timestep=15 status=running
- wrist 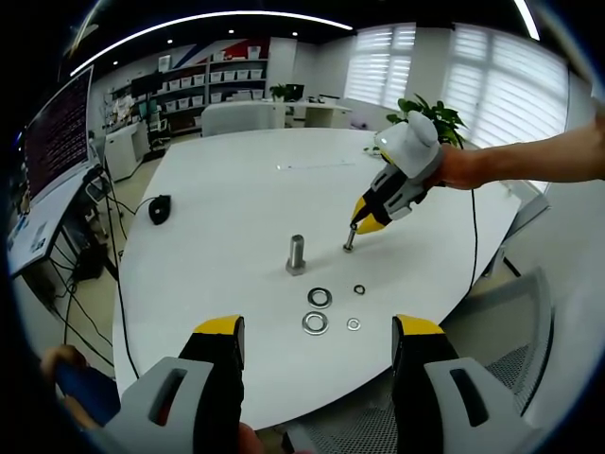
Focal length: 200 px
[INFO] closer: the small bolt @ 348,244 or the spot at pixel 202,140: the small bolt @ 348,244
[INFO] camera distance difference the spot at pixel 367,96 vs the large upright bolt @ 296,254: 2.82 m
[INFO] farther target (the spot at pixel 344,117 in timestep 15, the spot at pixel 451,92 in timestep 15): the spot at pixel 344,117 in timestep 15
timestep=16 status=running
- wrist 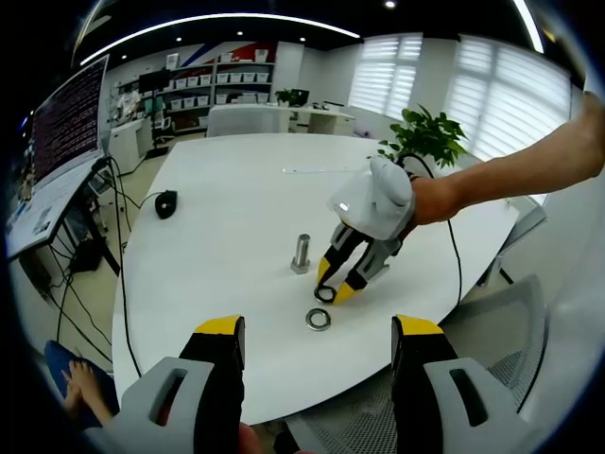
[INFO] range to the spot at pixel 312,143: 1.00 m
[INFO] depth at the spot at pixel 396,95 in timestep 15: 2.57 m
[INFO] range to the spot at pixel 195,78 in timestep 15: 2.68 m
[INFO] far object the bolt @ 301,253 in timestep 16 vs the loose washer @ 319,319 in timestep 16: the bolt
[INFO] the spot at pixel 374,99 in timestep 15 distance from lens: 3.00 m
